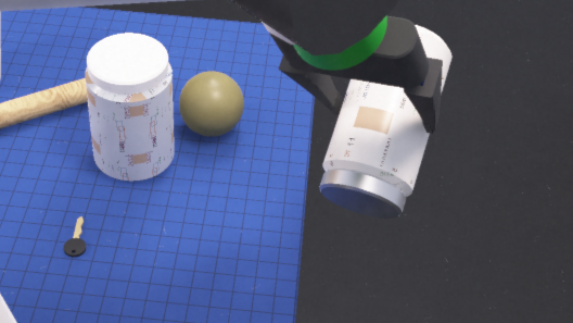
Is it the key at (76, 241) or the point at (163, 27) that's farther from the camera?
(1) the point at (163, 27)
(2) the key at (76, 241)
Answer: 1
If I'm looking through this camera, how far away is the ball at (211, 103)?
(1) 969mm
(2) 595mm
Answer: 1
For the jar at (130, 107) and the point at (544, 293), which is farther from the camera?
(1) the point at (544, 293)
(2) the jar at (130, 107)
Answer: 1
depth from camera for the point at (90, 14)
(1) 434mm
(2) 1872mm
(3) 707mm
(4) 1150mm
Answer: 4
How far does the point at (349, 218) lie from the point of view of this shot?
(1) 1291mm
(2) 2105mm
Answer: 2
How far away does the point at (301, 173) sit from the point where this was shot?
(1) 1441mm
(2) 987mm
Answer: 2
